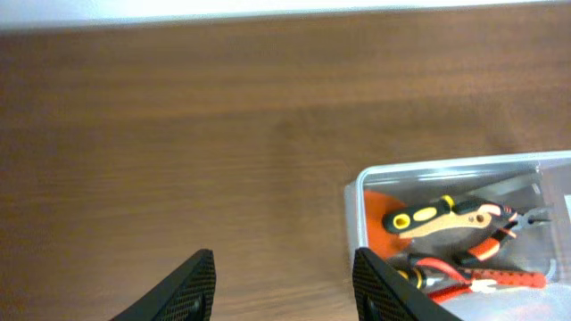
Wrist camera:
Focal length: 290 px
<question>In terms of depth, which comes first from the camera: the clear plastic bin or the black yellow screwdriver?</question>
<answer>black yellow screwdriver</answer>
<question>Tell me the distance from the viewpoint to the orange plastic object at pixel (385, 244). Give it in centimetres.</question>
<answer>37.6</answer>
